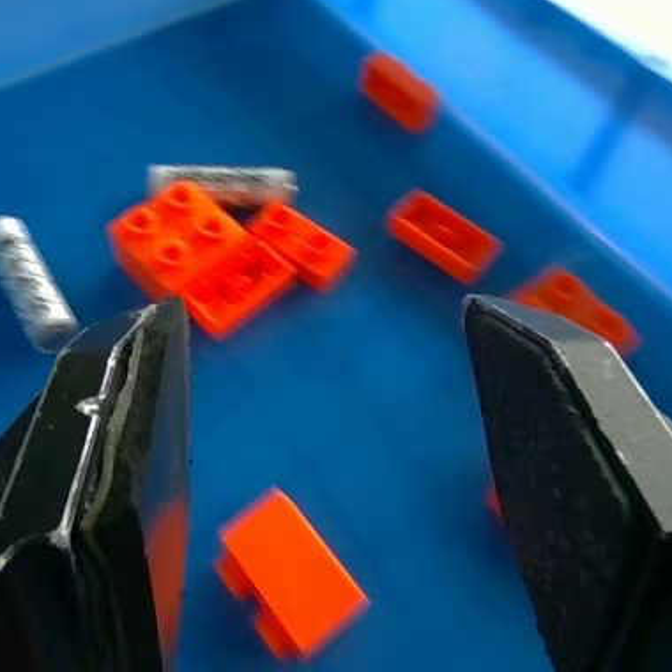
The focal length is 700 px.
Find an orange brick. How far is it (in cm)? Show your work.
Position in the image: (312, 248)
Opposite edges: (258, 217), (342, 273)
Span in pixels = √((342 − 258)² + (273 − 217)²) = 101 px
Physical span ≈ 3.2 cm
Distance from the camera = focal length × physical span ÷ span in pixels = 700 × 3.2 ÷ 101 = 22.2 cm
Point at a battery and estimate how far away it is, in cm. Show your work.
Position in the image: (45, 313)
Opposite edges: (6, 294), (48, 273)
Span in pixels = √((48 − 6)² + (294 − 273)²) = 47 px
Physical span ≈ 1.4 cm
Distance from the camera = focal length × physical span ÷ span in pixels = 700 × 1.4 ÷ 47 = 20.9 cm
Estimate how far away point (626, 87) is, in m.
0.20
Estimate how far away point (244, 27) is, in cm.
29.6
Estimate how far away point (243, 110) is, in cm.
26.8
